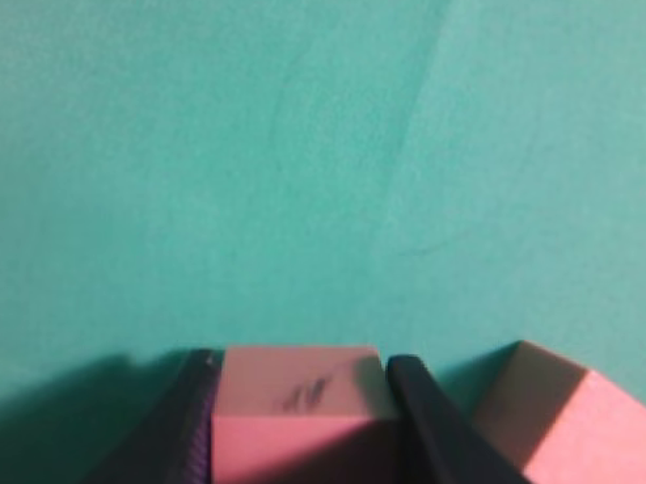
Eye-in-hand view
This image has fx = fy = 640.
For the point at (376, 434) versus the point at (223, 310), closer to the camera is the point at (376, 434).
Along the camera's viewing axis, the point at (308, 280) is 15.0 cm out.
The range from the camera to the point at (313, 55) is 14.7 cm.
The depth of the point at (498, 398) is 15.0 cm.
